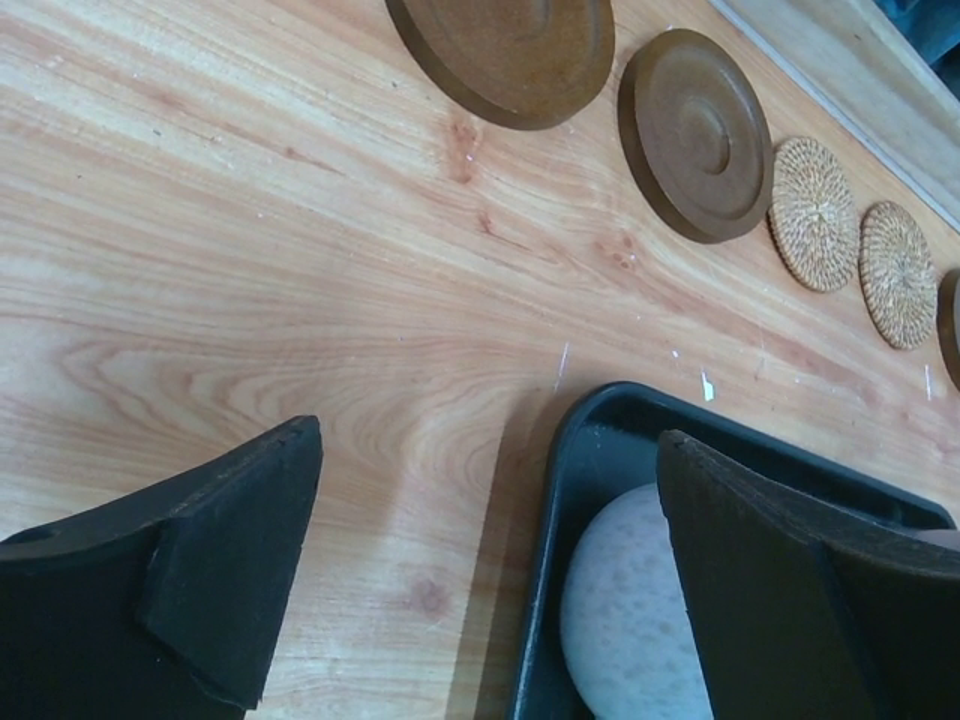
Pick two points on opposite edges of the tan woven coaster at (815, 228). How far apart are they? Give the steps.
Actual span ≈ 9.3 cm
Edge pixels: (797, 139), (827, 290)
Apparent span = √((827 − 797)² + (290 − 139)²) = 154 px
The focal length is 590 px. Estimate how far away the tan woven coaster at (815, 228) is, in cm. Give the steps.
Depth = focal length × actual span / apparent span = 590 × 9.3 / 154 = 35.6 cm
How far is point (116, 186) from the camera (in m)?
0.164
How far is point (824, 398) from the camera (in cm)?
35.0
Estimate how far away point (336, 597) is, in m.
0.185
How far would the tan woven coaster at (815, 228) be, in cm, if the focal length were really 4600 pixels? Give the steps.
Depth = focal length × actual span / apparent span = 4600 × 9.3 / 154 = 277.8 cm
